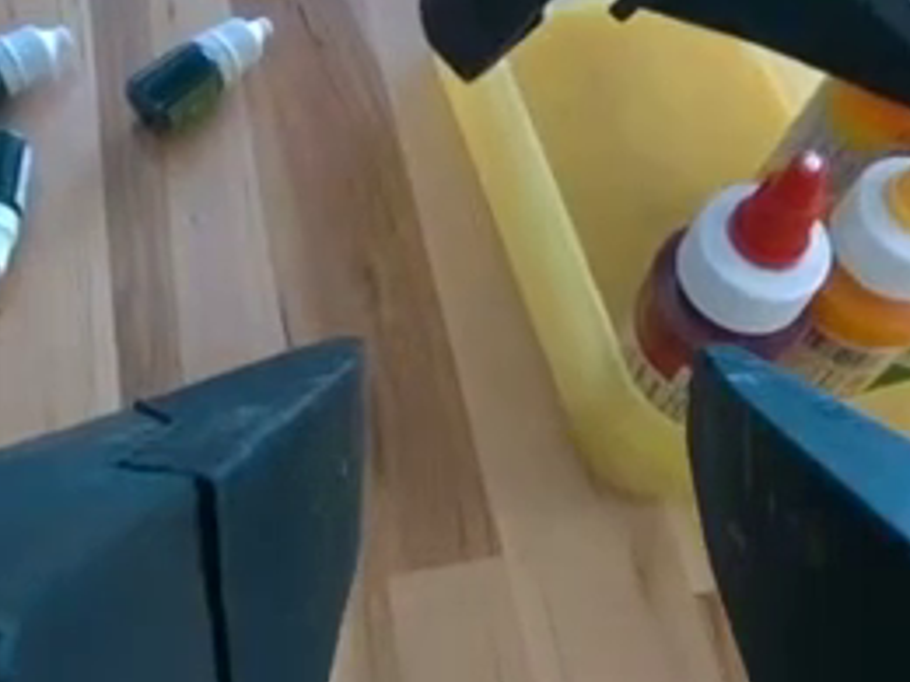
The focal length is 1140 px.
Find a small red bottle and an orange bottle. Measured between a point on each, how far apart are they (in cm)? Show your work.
Small red bottle: at (736, 278), depth ≈ 22.2 cm
Orange bottle: at (908, 222), depth ≈ 22.5 cm
Gap in the image plane ≈ 3.7 cm
Depth gap = 22.5 − 22.2 = 0.3 cm
Distance = √(gap in the image plane² + depth gap²) = √(3.7² + 0.3²) = 3.7 cm
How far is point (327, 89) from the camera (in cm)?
35.4
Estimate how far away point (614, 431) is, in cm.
27.2
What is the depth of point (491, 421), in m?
0.299
